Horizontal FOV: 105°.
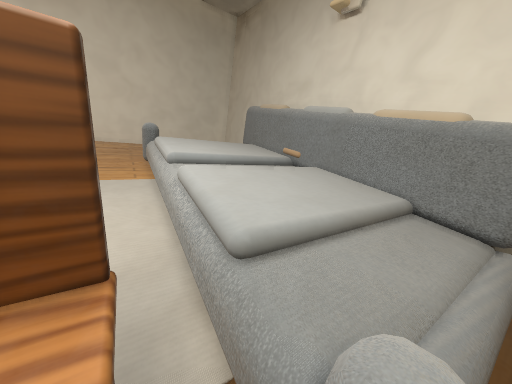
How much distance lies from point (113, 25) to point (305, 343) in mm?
4739

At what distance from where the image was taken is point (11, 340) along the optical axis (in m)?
0.271

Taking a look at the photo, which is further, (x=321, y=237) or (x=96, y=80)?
(x=96, y=80)

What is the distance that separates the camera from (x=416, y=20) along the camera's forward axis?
1.622 m

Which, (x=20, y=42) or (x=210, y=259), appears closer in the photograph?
(x=20, y=42)

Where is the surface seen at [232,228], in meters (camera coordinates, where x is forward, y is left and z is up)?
(0.697, 0.083, -0.128)

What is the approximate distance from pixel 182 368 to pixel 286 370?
43.9 cm

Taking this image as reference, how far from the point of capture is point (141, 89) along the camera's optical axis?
367.4 centimetres

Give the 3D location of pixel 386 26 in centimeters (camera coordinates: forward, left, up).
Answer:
(180.6, -119.1, 151.1)

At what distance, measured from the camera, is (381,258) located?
0.802 metres

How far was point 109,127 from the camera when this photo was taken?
363.6cm

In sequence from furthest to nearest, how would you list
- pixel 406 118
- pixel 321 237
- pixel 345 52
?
pixel 345 52 → pixel 406 118 → pixel 321 237

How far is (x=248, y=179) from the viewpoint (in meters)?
1.234

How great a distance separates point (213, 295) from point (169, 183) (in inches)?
36.36

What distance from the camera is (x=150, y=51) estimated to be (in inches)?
139.44

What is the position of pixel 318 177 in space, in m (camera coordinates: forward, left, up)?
(1.592, -0.503, 0.117)

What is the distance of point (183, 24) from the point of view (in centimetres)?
364.2

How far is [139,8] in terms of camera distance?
10.727 feet

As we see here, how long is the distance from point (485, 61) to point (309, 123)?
123.7cm

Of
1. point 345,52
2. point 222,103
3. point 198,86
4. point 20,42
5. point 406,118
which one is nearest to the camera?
point 20,42

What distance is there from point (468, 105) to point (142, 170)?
10.318 feet

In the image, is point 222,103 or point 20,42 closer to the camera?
point 20,42

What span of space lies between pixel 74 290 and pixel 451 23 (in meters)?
2.510
